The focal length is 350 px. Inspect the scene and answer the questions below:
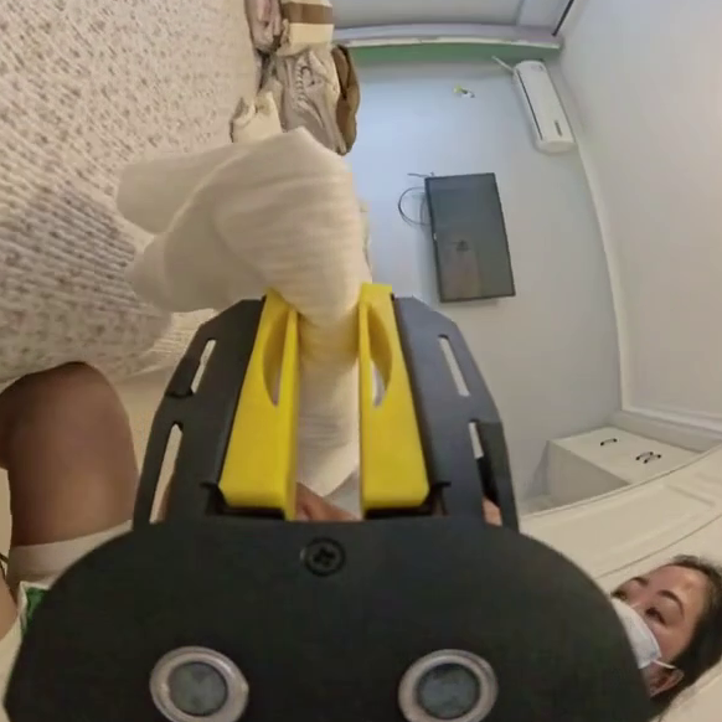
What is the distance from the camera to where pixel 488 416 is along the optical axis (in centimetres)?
8.2

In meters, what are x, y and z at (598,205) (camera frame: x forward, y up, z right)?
(2.241, 1.126, 1.934)

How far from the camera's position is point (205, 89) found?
484 millimetres

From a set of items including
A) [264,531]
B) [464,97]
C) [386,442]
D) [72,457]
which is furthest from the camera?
[464,97]

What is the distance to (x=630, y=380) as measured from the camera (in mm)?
2282

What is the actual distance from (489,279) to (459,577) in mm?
2436

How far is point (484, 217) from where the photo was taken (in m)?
2.221

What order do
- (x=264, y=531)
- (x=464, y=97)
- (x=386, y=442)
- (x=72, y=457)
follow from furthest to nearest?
(x=464, y=97), (x=72, y=457), (x=386, y=442), (x=264, y=531)

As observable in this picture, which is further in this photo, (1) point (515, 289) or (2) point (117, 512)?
(1) point (515, 289)

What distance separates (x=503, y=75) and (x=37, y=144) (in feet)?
11.124

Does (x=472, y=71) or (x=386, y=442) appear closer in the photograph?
(x=386, y=442)

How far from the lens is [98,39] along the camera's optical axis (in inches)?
8.05

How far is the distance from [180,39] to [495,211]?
7.558 ft

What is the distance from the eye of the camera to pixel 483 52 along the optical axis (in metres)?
2.064

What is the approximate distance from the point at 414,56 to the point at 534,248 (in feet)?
6.110

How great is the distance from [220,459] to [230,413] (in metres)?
0.012

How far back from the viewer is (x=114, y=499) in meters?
0.343

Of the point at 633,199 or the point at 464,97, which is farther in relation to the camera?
the point at 464,97

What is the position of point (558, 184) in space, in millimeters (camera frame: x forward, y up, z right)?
(2272, 1303, 1601)

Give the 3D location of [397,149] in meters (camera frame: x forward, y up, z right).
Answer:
(2.301, 1.572, 0.301)

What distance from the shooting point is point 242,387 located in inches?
3.28

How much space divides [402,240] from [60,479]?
2.379 meters

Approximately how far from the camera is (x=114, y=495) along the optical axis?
1.127 ft
